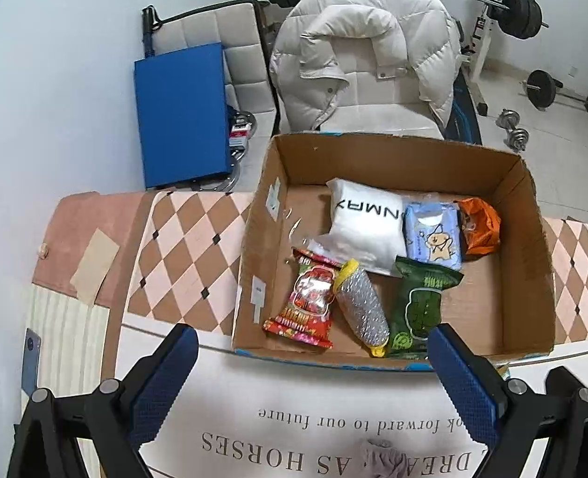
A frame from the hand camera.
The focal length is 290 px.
distance from camera to the silver scrubber at pixel (x=363, y=303) = 285 mm
the orange bag at pixel (x=479, y=228) camera range = 315 mm
sensor-to-white puffer jacket at pixel (x=365, y=60) distance = 725 mm
range to the red snack bag at pixel (x=309, y=298) = 320 mm
distance the orange bag at pixel (x=479, y=228) to the light blue tissue pack at pixel (x=433, y=233) = 66 mm
the white pillow pack at pixel (x=367, y=224) depth value = 323 mm
